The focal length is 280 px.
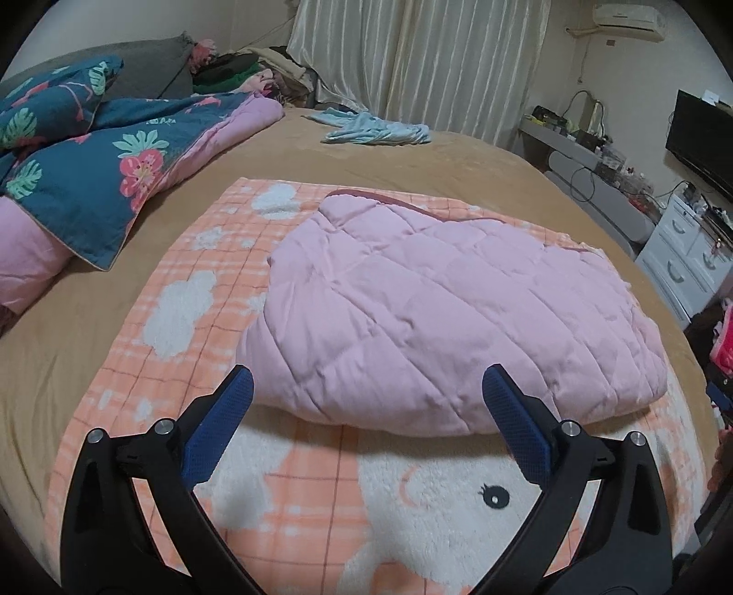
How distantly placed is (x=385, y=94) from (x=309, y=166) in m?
2.054

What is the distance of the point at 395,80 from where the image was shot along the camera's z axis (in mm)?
1992

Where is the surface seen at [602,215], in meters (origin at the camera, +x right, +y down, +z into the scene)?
(1.524, -0.492, 1.290)

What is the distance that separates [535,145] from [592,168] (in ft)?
2.674

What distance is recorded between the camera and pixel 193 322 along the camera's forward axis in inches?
11.52

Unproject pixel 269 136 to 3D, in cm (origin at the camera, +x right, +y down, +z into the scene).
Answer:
(-35.7, -57.5, 89.1)

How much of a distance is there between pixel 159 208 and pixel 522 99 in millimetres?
3028

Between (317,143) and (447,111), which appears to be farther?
(447,111)

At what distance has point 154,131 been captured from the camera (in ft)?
1.390

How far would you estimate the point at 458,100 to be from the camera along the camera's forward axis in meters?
2.083

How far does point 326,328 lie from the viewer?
196mm

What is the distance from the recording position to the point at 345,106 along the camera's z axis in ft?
6.589

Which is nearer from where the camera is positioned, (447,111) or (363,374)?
(363,374)

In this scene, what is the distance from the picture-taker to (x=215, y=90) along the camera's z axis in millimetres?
1266

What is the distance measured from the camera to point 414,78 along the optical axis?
1.977m

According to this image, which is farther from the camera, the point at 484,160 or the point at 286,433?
the point at 484,160

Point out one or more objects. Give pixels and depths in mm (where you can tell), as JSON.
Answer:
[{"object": "floral teal duvet", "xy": [87, 183]}, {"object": "tan bed", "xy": [412, 160], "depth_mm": 822}, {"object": "folded pink quilted garment", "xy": [440, 321]}, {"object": "light-blue garment", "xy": [375, 131], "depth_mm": 925}, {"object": "orange checked blanket", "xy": [293, 499], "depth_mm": 154}]

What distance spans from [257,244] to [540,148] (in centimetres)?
281.7
